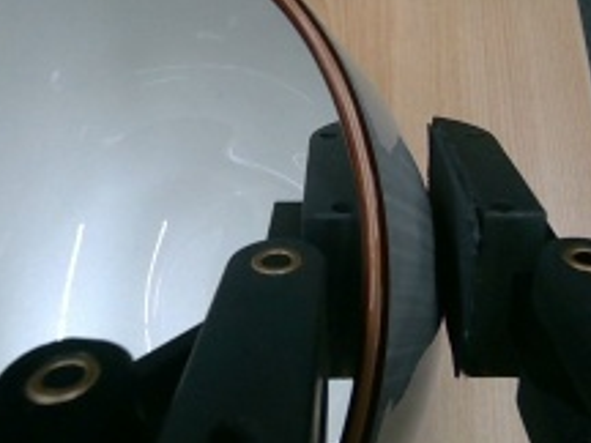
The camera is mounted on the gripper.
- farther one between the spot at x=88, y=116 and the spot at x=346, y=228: spot at x=88, y=116
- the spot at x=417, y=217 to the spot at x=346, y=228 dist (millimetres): 17
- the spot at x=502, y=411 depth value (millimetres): 190
